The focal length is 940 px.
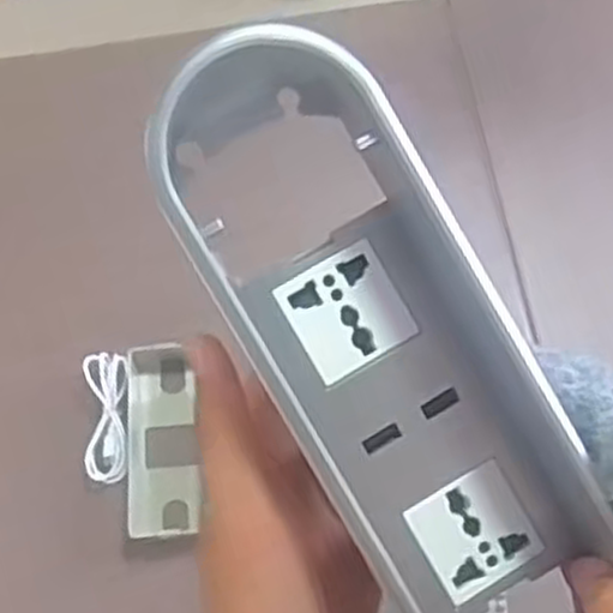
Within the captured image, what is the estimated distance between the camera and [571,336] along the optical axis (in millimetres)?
698

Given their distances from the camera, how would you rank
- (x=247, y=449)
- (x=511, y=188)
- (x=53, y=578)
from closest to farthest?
(x=247, y=449)
(x=53, y=578)
(x=511, y=188)

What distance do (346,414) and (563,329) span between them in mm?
442

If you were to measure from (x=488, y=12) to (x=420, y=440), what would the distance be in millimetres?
622

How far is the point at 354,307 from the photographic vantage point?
0.988ft

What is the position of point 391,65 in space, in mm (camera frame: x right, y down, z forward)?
(75, -211, 822)

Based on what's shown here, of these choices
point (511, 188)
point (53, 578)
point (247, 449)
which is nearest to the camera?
point (247, 449)

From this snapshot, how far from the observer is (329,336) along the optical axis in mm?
300

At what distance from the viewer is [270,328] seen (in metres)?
0.297

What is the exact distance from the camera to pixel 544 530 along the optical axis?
308 mm

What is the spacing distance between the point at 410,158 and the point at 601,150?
1.804 ft

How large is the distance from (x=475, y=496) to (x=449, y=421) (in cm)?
2.6

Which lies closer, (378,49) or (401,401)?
(401,401)

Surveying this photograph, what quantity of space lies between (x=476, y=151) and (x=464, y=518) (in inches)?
20.20

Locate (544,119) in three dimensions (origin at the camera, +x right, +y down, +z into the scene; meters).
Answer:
(0.199, -0.157, 0.785)

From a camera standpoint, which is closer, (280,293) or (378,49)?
(280,293)

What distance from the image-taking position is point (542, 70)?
31.74 inches

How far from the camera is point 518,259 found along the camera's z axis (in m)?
0.733

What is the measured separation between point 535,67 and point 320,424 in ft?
1.957

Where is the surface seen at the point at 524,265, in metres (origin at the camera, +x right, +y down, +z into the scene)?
(0.171, -0.032, 0.731)

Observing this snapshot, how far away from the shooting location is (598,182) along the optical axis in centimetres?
75.5

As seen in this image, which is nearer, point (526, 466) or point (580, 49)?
point (526, 466)

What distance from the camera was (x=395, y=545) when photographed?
11.81 inches
